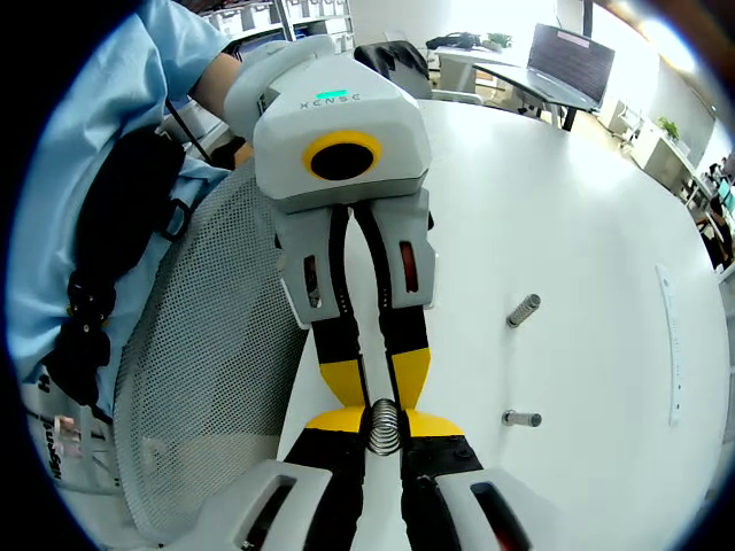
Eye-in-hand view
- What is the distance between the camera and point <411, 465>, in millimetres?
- 64 mm or so.
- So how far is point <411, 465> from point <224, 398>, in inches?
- That's roughly 9.6 in.
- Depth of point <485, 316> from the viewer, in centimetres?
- 24.4 cm from the camera.
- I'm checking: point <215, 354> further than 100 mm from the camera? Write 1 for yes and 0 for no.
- 1
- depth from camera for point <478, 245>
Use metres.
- 0.284 m.
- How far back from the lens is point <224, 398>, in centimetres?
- Estimated at 21.3 cm.
